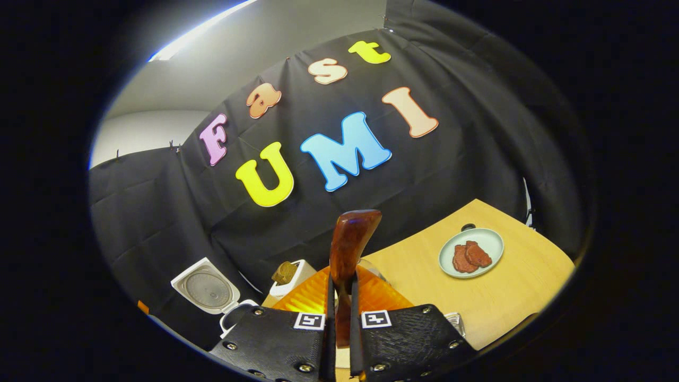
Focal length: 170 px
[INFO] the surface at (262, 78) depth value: 30.4 in.
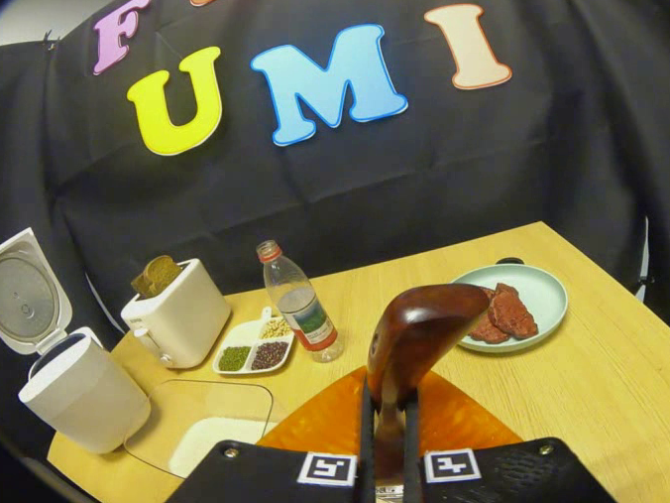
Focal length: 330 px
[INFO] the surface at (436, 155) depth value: 29.3 in.
